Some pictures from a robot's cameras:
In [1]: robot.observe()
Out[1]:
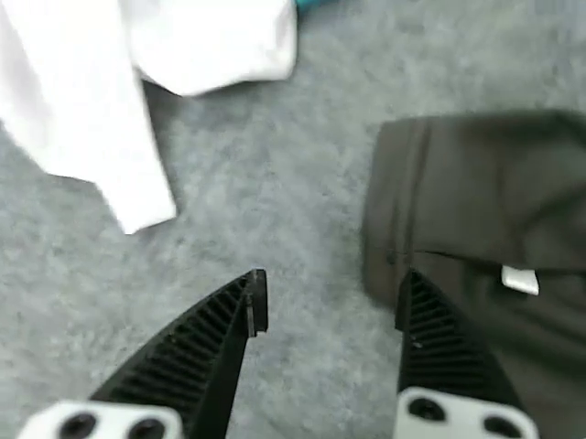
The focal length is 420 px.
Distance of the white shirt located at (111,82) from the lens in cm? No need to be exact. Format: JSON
{"estimate_cm": 15}

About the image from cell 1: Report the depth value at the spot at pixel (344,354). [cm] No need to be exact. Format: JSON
{"estimate_cm": 18}

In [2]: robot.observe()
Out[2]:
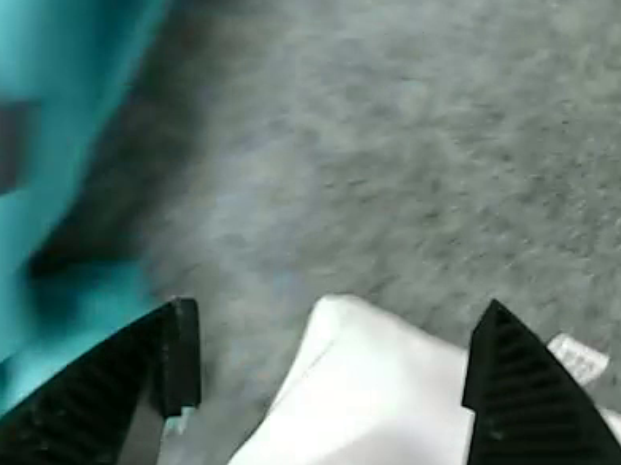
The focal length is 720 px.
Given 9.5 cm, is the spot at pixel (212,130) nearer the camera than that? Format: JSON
{"estimate": false}

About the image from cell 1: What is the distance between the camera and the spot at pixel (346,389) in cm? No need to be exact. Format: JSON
{"estimate_cm": 18}

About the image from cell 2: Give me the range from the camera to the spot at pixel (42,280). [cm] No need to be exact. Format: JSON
{"estimate_cm": 16}

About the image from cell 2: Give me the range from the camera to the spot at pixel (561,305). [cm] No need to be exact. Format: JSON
{"estimate_cm": 19}

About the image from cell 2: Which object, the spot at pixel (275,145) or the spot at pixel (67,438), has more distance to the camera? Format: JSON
{"estimate": "spot at pixel (275,145)"}

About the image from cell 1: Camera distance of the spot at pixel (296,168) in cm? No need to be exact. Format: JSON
{"estimate_cm": 17}

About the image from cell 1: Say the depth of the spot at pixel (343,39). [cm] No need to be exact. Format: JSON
{"estimate_cm": 17}

